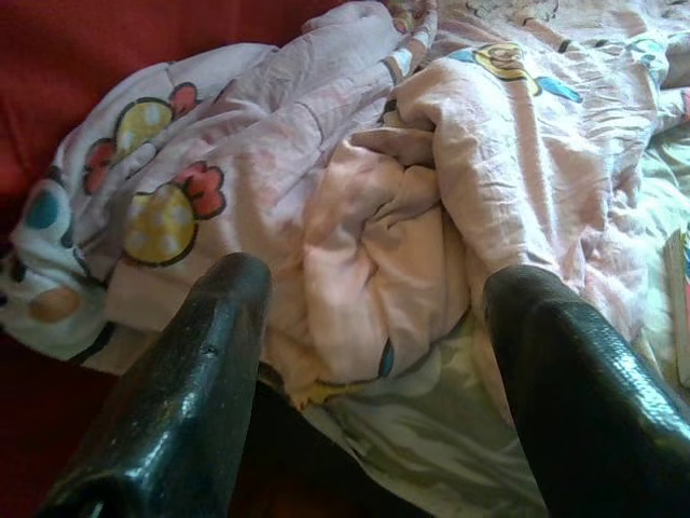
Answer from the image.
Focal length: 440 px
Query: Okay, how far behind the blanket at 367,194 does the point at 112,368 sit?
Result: ~0.056 m
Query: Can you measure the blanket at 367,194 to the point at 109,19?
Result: ~0.233 m
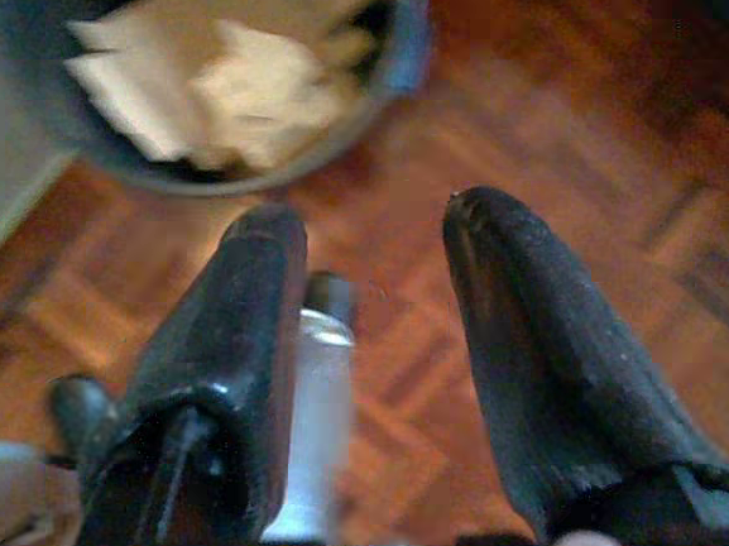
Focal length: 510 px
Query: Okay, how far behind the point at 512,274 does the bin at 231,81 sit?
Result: ~0.422 m
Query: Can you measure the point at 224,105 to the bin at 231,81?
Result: ~0.026 m
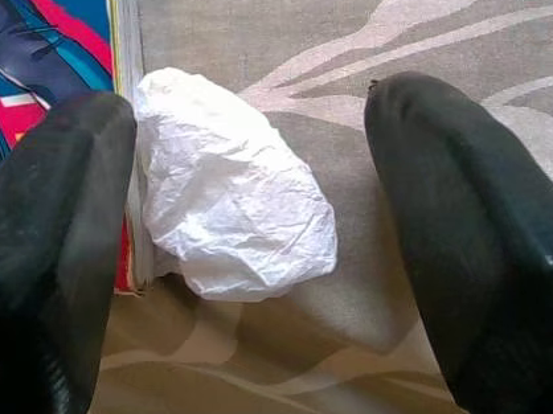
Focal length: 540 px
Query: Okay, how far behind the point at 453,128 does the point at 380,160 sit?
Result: ~0.028 m
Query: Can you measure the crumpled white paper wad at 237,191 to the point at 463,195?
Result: ~0.044 m
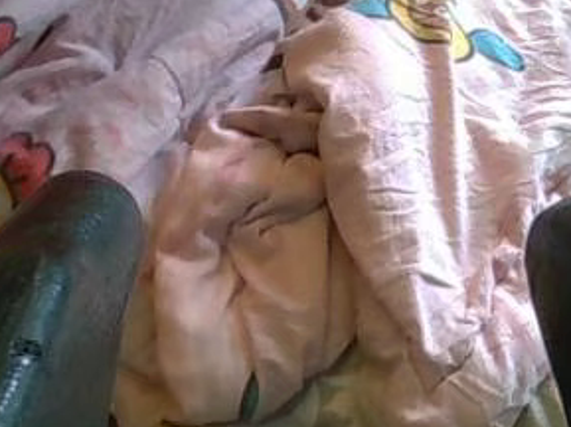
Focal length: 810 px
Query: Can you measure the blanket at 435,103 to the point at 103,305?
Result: ~0.436 m
